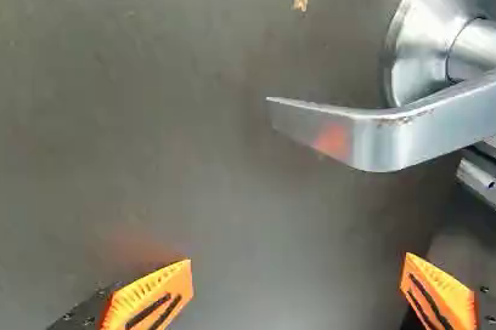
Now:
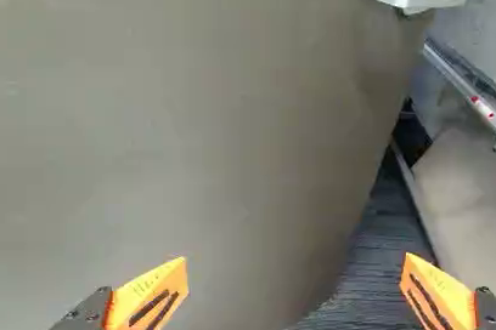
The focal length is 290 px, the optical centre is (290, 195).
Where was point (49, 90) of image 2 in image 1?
out of view
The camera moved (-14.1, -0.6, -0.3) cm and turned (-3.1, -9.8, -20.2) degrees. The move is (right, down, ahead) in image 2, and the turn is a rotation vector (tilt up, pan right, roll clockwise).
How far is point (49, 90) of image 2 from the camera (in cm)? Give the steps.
Match in image 1: out of view, so can't triangulate
Estimated depth ≈ 26.1 cm
